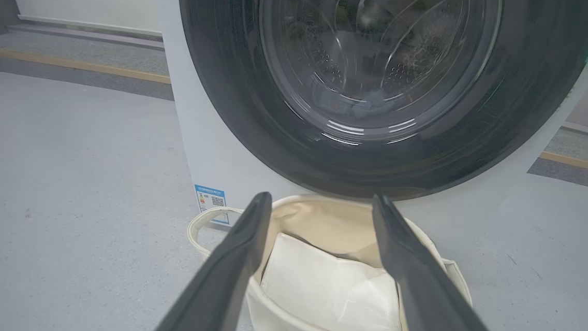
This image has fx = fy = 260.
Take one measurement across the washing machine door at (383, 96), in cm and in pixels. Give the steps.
Actual size ≈ 46.0 cm
Endpoints: (208, 96), (565, 96)
Size in pixels = 565 − 208 = 357 px
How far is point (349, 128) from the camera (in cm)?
43.4
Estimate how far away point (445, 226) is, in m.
0.50
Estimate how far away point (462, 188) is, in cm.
44.1
